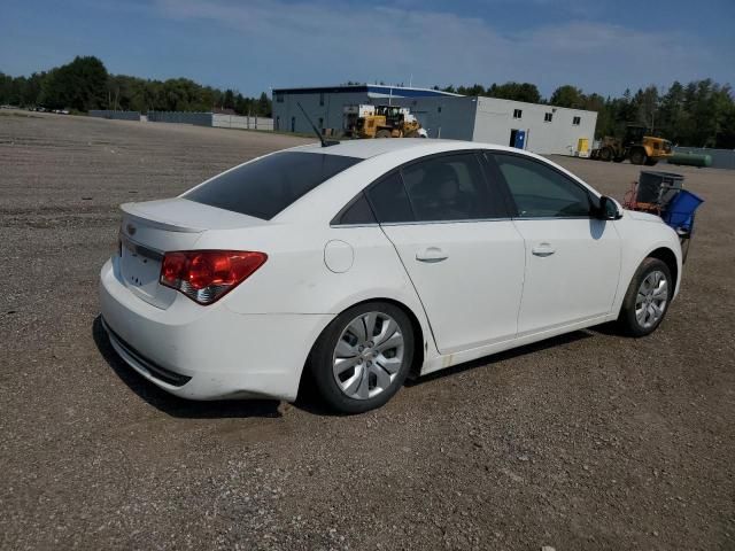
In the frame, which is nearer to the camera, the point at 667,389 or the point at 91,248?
the point at 667,389

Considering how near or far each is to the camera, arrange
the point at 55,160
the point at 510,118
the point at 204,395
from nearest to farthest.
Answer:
the point at 204,395 < the point at 55,160 < the point at 510,118

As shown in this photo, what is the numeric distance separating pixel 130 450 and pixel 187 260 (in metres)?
1.01

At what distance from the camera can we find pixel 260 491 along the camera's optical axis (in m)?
2.77

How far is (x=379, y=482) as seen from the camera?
2906 mm

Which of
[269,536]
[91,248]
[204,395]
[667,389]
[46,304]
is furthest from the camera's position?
[91,248]

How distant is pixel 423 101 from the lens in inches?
2525

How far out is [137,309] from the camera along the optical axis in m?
3.21

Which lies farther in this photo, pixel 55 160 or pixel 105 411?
pixel 55 160

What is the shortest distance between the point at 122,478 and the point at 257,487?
0.64 m

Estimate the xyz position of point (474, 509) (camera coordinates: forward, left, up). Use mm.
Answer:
(2752, -496, -1079)

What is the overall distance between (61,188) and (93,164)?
530 centimetres

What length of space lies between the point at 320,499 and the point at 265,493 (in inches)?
10.2

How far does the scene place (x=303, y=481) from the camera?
2875 millimetres

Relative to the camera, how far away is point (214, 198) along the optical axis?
371cm

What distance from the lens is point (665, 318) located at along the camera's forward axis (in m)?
5.78

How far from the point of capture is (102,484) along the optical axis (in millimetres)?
2734

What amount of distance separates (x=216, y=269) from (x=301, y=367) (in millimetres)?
688

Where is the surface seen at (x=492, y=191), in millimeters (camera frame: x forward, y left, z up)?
(3994, -835, 566)

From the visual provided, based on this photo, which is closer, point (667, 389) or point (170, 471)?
point (170, 471)

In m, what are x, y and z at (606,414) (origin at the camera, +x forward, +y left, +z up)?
(3.75, -1.51, -0.88)

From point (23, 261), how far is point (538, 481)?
5.69 meters

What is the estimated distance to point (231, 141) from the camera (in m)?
38.7
